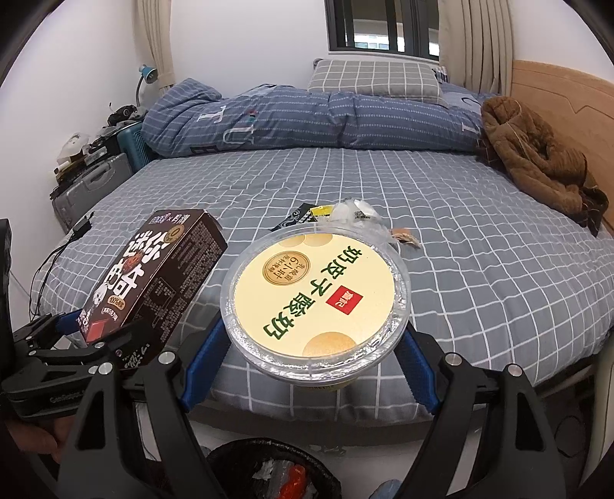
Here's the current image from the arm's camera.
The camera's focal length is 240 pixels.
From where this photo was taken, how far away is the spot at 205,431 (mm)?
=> about 524 millimetres
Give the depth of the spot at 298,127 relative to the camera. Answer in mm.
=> about 797 millimetres
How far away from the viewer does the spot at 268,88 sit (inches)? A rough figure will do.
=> about 33 inches
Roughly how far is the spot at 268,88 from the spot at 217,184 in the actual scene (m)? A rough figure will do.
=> about 0.55 metres
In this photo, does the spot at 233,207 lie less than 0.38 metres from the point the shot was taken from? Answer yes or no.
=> no
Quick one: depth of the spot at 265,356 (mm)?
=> about 81 millimetres
